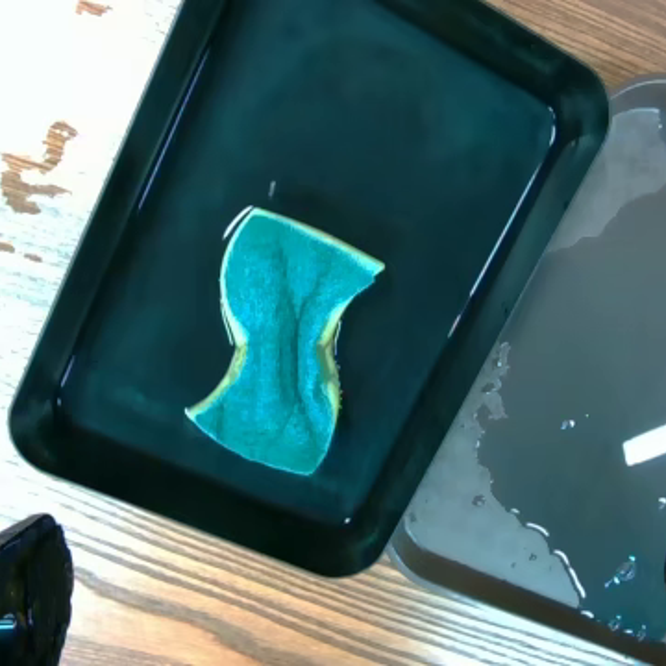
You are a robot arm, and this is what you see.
**The green sponge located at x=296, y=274: left or right of the hand?**
left

**Along the approach direction, how far must the gripper still advance to reach the green sponge, in m?**
0.185

